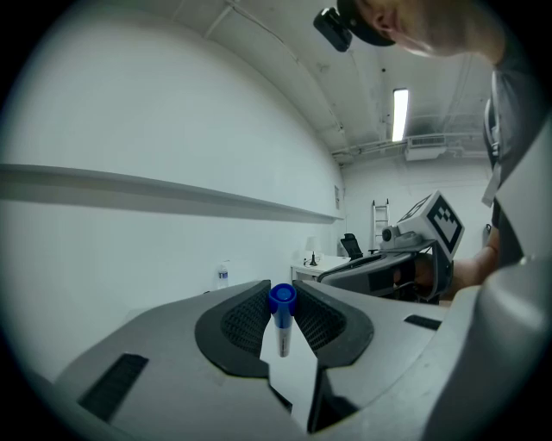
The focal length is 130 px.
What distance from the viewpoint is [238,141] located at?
758 millimetres

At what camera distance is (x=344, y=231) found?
3.18 m

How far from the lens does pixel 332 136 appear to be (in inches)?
79.65

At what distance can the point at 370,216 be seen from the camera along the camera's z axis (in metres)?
2.81

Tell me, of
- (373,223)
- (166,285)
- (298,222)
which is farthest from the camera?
(373,223)

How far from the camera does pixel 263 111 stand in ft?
3.11

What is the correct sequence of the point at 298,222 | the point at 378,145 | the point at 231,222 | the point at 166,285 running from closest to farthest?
1. the point at 166,285
2. the point at 231,222
3. the point at 298,222
4. the point at 378,145

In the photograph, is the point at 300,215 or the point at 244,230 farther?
the point at 300,215

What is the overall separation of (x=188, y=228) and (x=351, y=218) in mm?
3453

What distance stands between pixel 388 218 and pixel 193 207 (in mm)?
3565

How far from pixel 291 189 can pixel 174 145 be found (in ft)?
3.17

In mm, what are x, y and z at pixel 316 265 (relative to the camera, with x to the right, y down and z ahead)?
(441, 508, 1352)

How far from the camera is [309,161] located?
1.60m

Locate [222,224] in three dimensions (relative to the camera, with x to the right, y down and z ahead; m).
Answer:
(-0.356, 0.030, 0.807)

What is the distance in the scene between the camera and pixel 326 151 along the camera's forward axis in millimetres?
2297

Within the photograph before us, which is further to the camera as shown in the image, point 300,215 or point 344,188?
point 344,188

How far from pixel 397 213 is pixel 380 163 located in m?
1.32

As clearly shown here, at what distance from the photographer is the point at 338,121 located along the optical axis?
5.053ft

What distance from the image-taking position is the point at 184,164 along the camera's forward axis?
50.8 centimetres

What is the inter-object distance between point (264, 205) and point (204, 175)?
0.57 m

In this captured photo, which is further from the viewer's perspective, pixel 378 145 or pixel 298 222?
pixel 378 145

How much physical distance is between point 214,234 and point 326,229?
6.528 ft

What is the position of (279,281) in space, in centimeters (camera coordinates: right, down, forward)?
(2.2, 62.0, 123.3)
